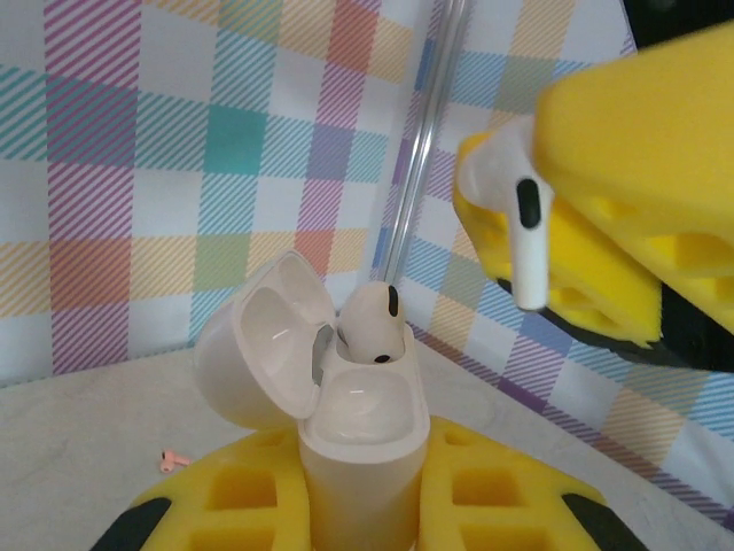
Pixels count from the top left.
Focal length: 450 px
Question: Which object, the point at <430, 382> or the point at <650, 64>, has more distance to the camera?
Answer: point at <430, 382>

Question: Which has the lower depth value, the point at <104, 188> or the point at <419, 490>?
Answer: point at <419, 490>

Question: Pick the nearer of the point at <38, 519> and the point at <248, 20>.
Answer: point at <38, 519>

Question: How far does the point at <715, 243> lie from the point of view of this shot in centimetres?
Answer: 7

